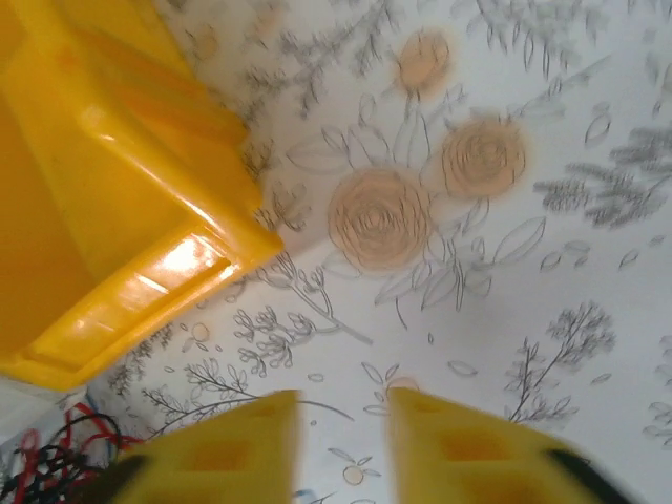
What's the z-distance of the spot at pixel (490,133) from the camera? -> 134 mm
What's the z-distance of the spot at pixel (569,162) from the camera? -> 127 mm
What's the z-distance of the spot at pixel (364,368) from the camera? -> 158 mm
